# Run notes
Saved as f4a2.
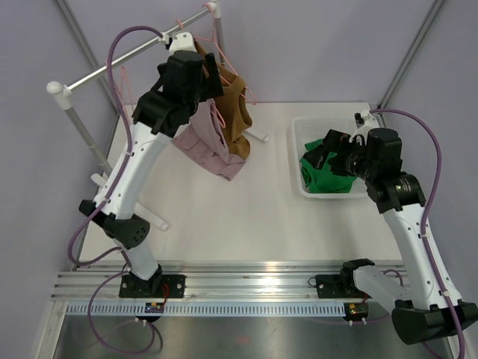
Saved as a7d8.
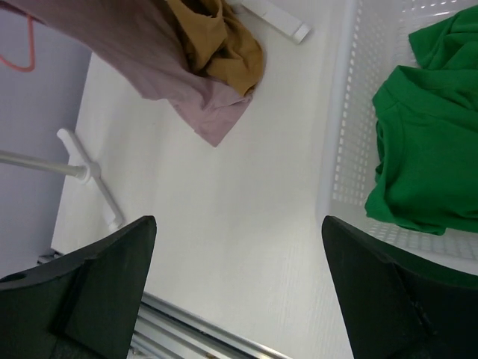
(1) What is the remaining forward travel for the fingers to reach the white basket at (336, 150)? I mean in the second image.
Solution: 15.2 centimeters forward.
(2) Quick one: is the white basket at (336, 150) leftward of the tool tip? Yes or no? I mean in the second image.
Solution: No
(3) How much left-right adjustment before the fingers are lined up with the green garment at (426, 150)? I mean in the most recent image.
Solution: About 20.1 centimeters right, I think.
